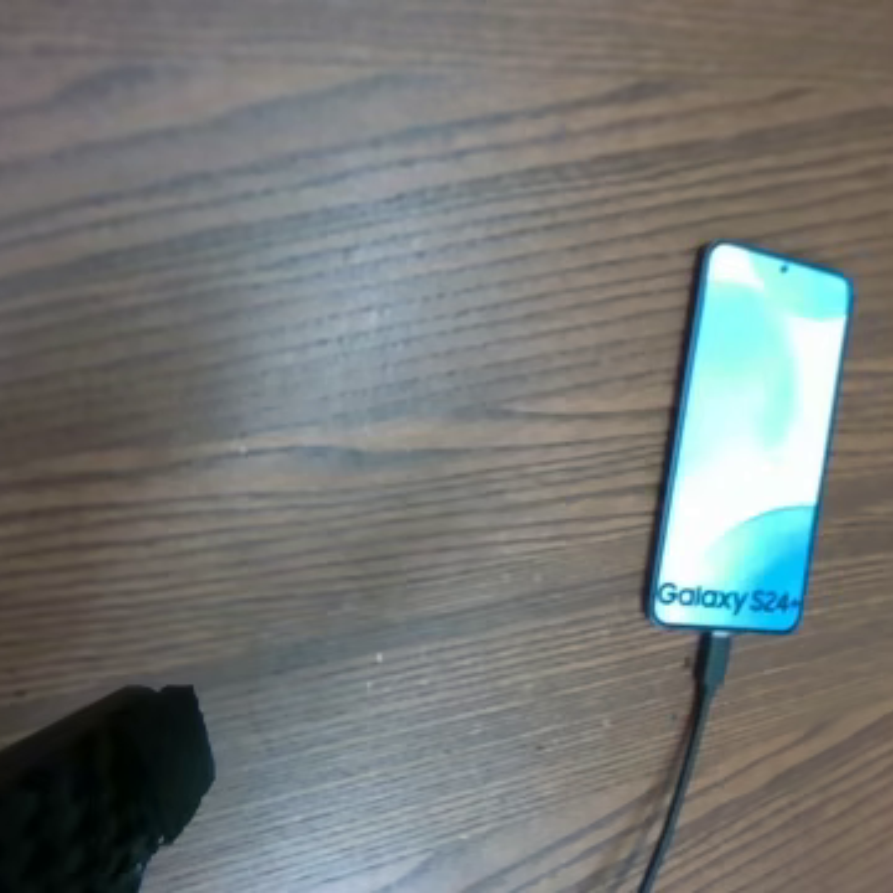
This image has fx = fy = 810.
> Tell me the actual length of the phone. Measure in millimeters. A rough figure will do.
155
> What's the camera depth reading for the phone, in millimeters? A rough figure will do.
332
